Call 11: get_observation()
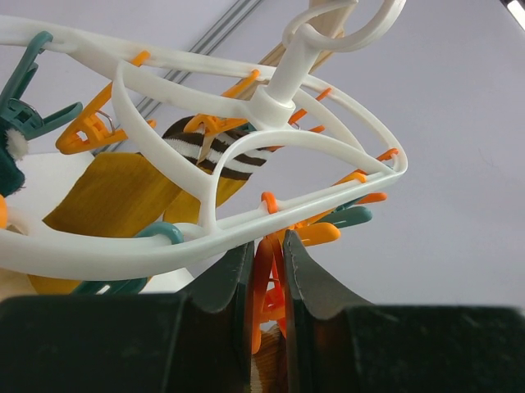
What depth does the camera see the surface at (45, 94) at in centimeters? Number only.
55.4
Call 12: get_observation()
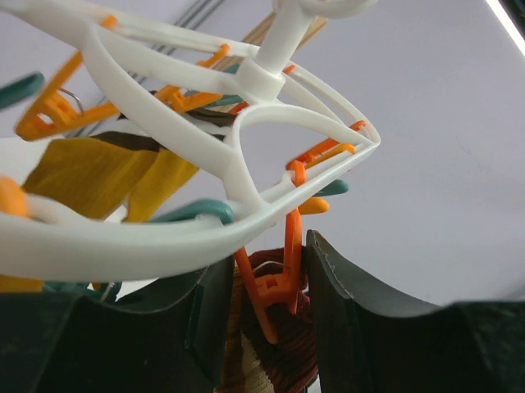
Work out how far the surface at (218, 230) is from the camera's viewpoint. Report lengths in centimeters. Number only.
8.8
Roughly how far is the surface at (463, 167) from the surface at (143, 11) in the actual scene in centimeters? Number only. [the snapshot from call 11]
72.2
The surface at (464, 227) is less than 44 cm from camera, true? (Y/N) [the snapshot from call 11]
N
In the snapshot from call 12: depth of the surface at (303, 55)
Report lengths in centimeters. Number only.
71.8
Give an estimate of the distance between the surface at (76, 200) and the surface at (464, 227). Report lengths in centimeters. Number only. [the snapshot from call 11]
80.9
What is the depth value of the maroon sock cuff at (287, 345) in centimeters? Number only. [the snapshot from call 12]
12.9
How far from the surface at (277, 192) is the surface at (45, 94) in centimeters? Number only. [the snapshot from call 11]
51.5
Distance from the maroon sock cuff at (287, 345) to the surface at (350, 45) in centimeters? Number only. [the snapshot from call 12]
71.4
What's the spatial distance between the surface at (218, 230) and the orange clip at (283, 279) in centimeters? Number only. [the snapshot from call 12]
5.5
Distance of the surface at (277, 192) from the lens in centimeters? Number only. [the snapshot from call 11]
81.2
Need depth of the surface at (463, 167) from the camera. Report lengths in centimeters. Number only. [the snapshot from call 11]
71.3
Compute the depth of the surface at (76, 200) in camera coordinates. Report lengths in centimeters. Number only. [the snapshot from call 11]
15.7
